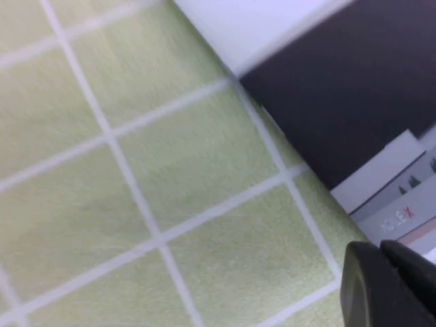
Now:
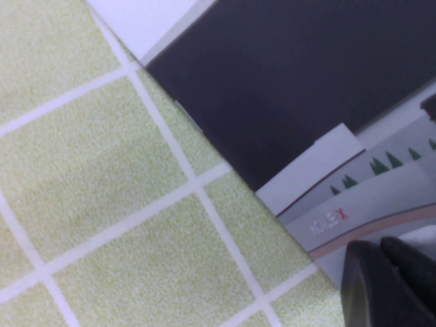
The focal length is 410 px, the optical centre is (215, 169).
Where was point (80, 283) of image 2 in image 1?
[187, 251]
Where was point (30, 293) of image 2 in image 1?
[149, 256]
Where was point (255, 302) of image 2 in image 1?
[334, 281]
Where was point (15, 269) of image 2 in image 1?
[138, 235]
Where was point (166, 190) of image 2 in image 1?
[260, 179]
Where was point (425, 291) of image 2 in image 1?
on the gripper
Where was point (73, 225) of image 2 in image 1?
[183, 203]
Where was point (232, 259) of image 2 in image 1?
[315, 243]
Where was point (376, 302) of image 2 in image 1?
on the gripper
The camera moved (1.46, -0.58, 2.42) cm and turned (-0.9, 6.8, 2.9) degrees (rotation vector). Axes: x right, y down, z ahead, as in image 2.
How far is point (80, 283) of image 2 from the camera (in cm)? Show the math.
Same point in image 1: (187, 251)
Lens distortion: small
With the camera's turn undone = (187, 251) rotated by (0.9, -6.8, -2.9) degrees = (142, 248)
Disparity in x = 142 - 80 = 62 px
Pixels from centre = 142 - 215 = -73 px
Depth = (focal length * move right - pixels from centre * move ahead) / disparity = (410 * 1.46 - (-73) * 2.42) / 62 = (598.6 - (-176.66)) / 62 = 775.26 / 62 = 12.5 cm
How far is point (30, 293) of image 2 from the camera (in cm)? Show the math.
Same point in image 1: (149, 256)
Lens distortion: small
With the camera's turn undone = (149, 256) rotated by (0.9, -6.8, -2.9) degrees = (103, 256)
Disparity in x = 103 - 30 = 73 px
Pixels from centre = 103 - 215 = -112 px
Depth = (focal length * move right - pixels from centre * move ahead) / disparity = (410 * 1.46 - (-112) * 2.42) / 73 = (598.6 - (-271.04)) / 73 = 869.64 / 73 = 11.9 cm
